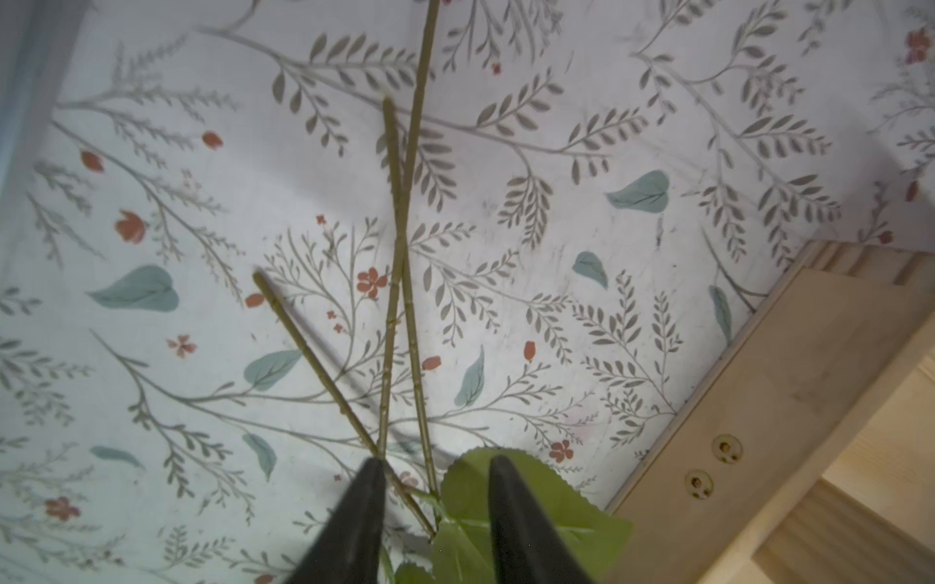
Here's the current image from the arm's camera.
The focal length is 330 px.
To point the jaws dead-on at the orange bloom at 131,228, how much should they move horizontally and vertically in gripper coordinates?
It's 4.9 inches left and 2.0 inches up in the gripper's frame.
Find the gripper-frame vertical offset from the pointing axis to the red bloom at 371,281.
The gripper's vertical error to the red bloom at 371,281, expressed in its own frame, is 1.0 inches up.
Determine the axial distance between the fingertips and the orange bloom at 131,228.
About 2.5 inches, forward only.
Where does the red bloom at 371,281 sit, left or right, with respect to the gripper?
The red bloom at 371,281? left.
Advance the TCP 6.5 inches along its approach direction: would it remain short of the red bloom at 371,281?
No
